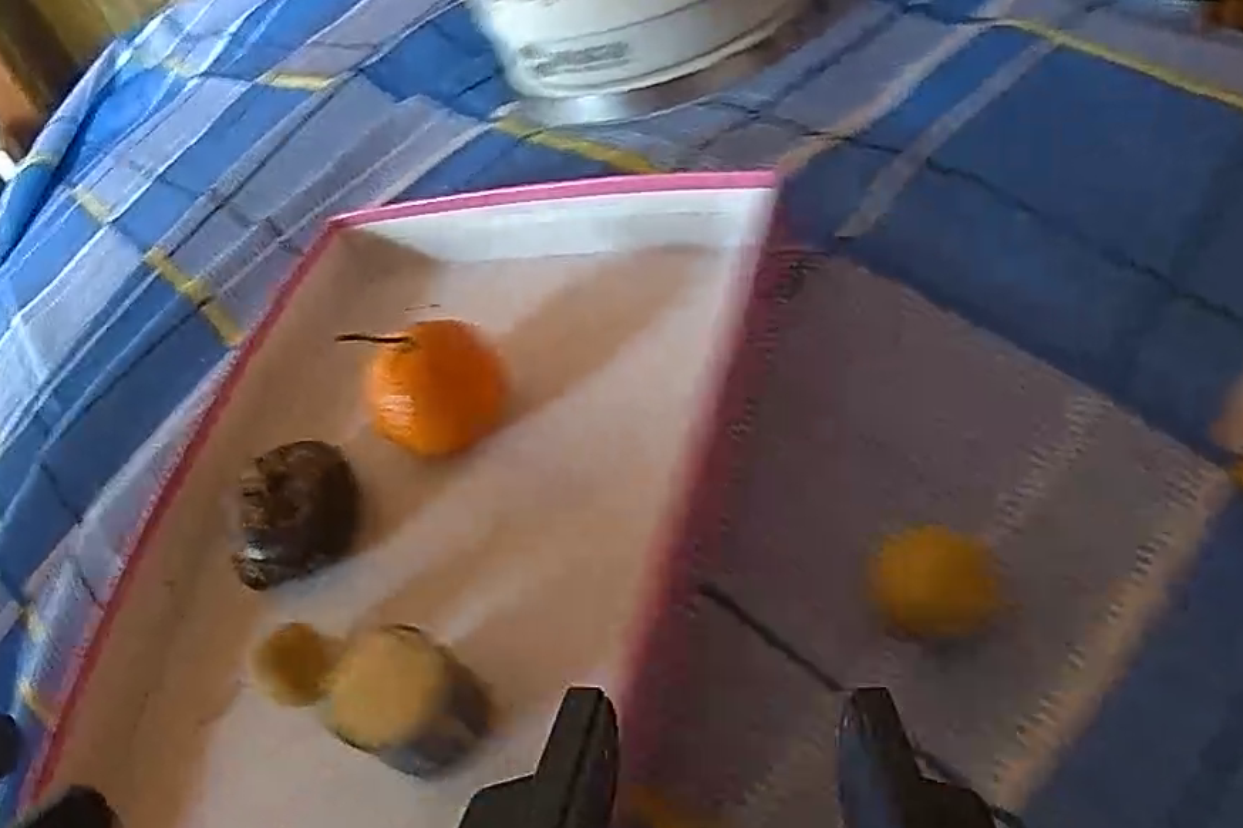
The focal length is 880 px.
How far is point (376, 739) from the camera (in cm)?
18.4
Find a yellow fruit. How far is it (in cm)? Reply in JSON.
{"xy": [929, 574], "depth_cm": 18.5}
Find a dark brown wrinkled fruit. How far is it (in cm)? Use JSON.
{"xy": [297, 495], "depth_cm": 23.9}
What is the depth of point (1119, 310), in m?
0.233
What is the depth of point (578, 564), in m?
0.228
